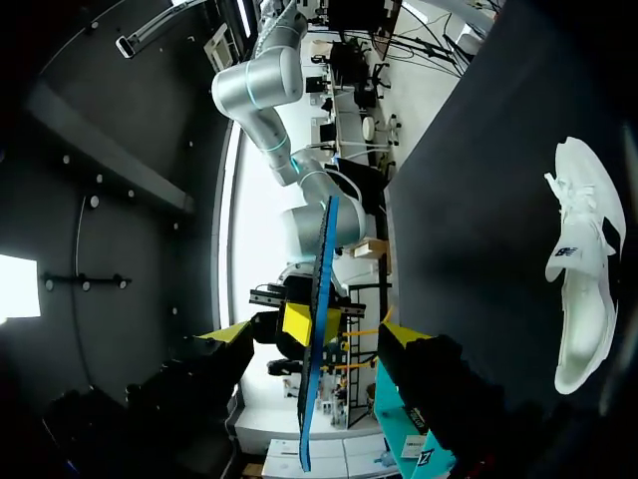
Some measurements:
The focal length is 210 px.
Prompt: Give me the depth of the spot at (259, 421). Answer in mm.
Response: Somewhere near 2517 mm.

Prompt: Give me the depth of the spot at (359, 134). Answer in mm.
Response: Somewhere near 3452 mm.

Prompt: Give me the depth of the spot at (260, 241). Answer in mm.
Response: Somewhere near 3246 mm.

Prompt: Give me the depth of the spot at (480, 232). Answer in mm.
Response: Somewhere near 350 mm.

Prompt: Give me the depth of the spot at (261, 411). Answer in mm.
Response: Somewhere near 2827 mm.

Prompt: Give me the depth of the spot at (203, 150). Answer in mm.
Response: Somewhere near 3112 mm.

